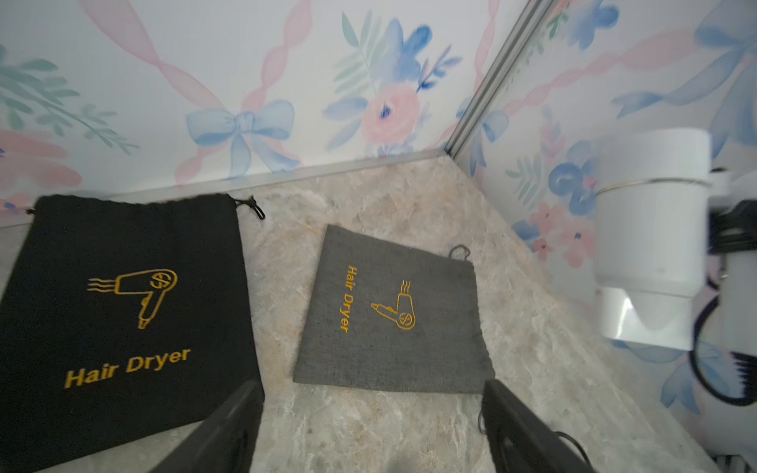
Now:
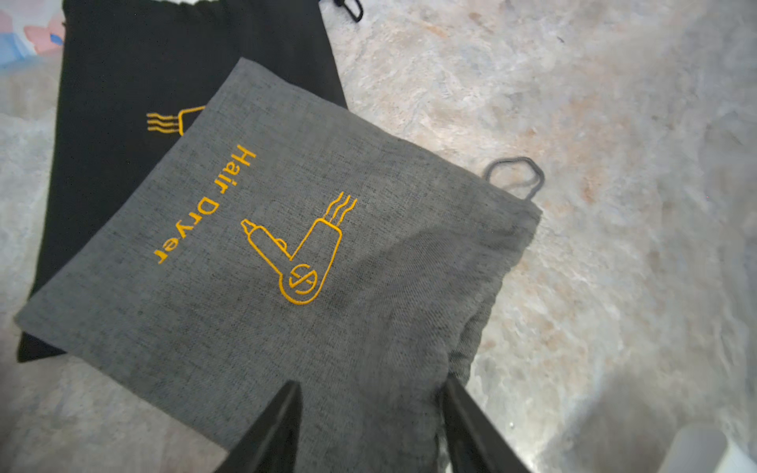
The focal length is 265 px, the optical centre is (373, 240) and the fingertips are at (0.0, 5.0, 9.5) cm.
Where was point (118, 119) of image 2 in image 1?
[63, 283]
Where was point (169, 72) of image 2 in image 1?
[115, 248]
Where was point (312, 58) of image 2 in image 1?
[227, 247]
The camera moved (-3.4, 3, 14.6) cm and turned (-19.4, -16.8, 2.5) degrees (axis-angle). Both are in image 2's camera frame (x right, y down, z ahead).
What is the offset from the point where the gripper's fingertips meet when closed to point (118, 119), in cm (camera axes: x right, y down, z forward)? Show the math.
Same point in image 1: (63, 283)
Lens distortion: small
Without the rotation = (63, 283) rotated by (19.4, 16.8, -2.5) degrees = (203, 201)
Disparity in x = 203 - 118 = 85 px
Pixels from centre = 203 - 373 = -170 px
Depth = (focal length × move right - pixels from centre × move ahead) / disparity = (265 × (-3.4) - (-170) × 14.6) / 85 = (-901 - (-2482)) / 85 = 1581 / 85 = 18.6 cm
Right of the camera ≈ -17.9 cm
Down from the camera ≈ -8.0 cm
Offset = (right, down, depth) - fingertips = (-17.9, -8.0, 18.6) - (0.0, 5.0, 9.5) = (-17.9, -13.0, 9.1) cm
Between the fingers? no
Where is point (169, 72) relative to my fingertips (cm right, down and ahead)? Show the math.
Same point in image 1: (115, 248)
Lens distortion: small, but non-square pixels can throw off triangulation
Depth by eye ≈ 20.5 cm
Right of the camera ≈ -15.8 cm
Down from the camera ≈ -12.2 cm
Offset = (right, down, depth) - fingertips = (-15.8, -12.2, 20.5) - (0.0, 5.0, 9.5) = (-15.8, -17.2, 11.0) cm
Between the fingers? no
